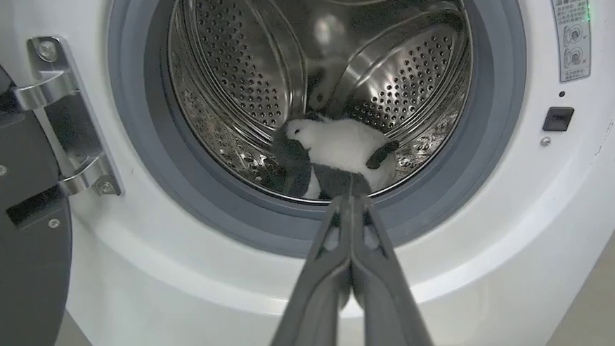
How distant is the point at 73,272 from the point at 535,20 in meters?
0.496

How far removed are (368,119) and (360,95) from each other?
0.051m

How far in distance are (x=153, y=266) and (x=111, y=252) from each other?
0.139 ft

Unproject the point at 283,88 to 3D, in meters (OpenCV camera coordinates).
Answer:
(-0.045, -0.162, 0.687)

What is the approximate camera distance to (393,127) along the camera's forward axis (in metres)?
0.681

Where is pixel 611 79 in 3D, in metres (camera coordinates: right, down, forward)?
(0.246, -0.077, 0.245)

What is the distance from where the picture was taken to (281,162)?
2.061 feet

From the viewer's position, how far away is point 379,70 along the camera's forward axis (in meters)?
0.654

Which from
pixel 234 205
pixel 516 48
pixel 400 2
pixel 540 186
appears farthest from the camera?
pixel 400 2

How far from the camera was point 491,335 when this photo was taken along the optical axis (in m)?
0.415

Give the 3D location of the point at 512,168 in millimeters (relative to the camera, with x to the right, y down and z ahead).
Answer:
(196, -5, 307)

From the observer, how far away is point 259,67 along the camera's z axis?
0.671 meters

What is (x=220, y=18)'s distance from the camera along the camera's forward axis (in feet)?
2.081

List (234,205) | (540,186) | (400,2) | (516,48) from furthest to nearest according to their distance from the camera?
(400,2)
(234,205)
(540,186)
(516,48)

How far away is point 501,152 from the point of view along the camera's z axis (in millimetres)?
298

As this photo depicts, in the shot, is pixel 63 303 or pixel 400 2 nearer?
pixel 63 303

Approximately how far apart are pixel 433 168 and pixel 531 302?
21.1cm

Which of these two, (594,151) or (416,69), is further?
(416,69)

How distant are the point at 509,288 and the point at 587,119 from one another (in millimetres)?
207

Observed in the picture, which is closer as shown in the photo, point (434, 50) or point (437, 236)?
point (437, 236)

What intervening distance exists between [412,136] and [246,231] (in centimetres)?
41.5

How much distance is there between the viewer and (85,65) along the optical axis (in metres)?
0.293

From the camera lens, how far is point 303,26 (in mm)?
628
